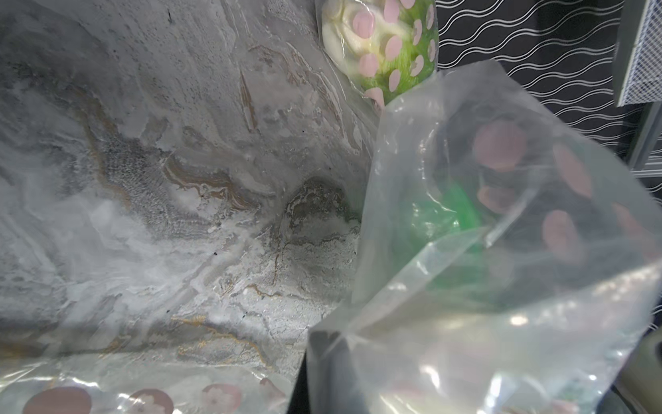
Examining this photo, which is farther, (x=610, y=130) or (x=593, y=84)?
(x=610, y=130)

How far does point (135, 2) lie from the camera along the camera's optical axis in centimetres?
17.6

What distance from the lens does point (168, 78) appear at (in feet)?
0.632

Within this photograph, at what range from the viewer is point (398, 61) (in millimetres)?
324

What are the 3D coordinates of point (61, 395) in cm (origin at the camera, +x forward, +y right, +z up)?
(15.3, -15.1, -9.9)

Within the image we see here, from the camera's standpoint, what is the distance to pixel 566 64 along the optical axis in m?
0.517

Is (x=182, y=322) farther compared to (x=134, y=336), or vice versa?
(x=182, y=322)

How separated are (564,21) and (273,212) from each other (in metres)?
0.576

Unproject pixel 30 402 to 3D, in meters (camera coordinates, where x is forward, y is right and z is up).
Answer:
(0.144, -0.158, -0.096)

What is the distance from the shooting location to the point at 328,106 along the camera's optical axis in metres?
0.336

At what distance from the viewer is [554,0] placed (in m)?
0.421

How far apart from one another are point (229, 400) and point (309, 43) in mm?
347

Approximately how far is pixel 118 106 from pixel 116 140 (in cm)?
2.1

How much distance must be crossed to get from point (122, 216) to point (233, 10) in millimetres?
186

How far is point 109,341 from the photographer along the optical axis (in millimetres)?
169

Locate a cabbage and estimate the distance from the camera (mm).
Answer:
(370, 37), 292 mm

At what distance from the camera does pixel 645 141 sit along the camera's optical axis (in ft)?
1.976

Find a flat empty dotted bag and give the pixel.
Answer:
[97,403]

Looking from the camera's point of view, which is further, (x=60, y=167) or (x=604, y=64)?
(x=604, y=64)
